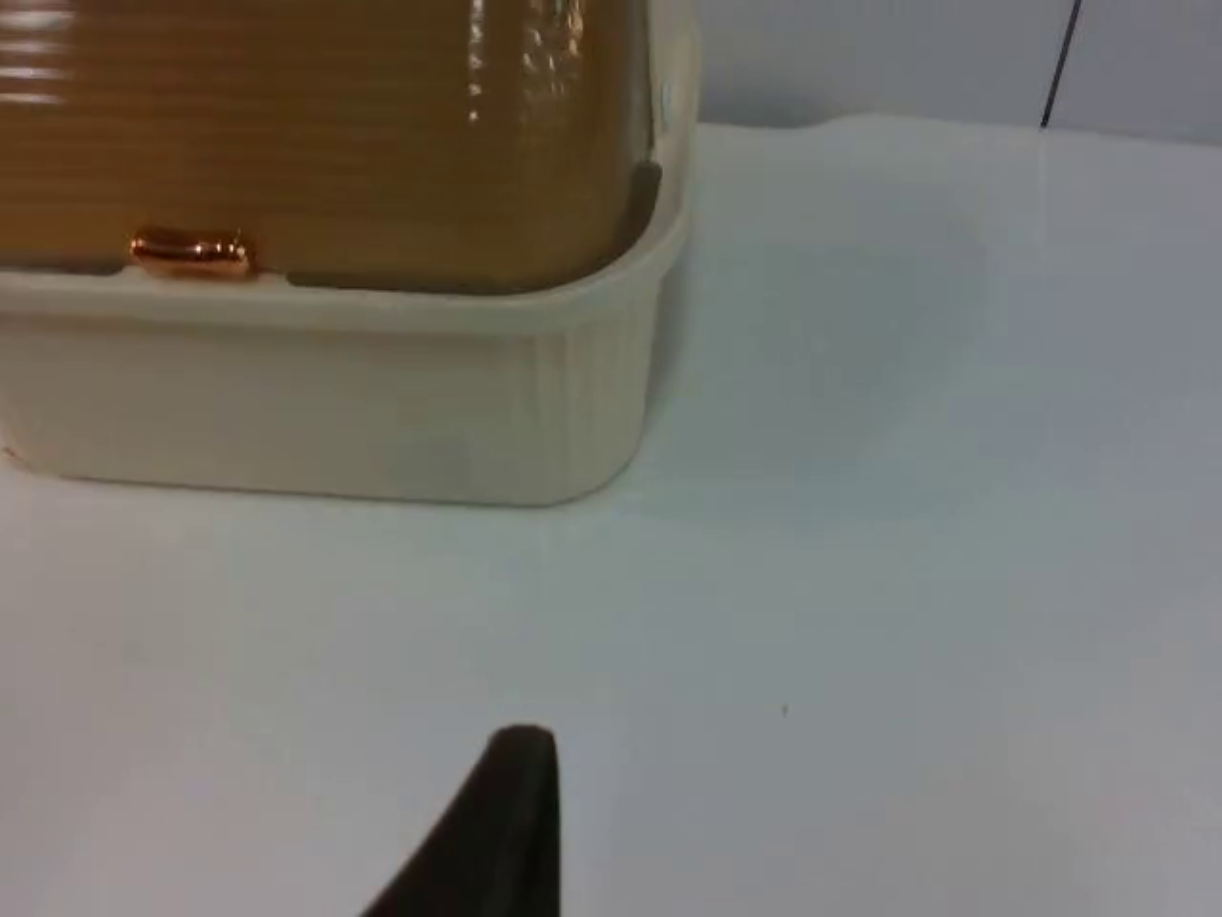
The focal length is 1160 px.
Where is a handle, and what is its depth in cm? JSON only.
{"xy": [188, 251], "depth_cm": 41.5}
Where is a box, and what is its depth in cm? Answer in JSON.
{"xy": [384, 409], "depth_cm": 46.7}
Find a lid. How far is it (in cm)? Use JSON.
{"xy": [327, 134], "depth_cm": 40.6}
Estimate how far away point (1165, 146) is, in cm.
70.3
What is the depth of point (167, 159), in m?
0.406
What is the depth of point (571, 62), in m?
0.411
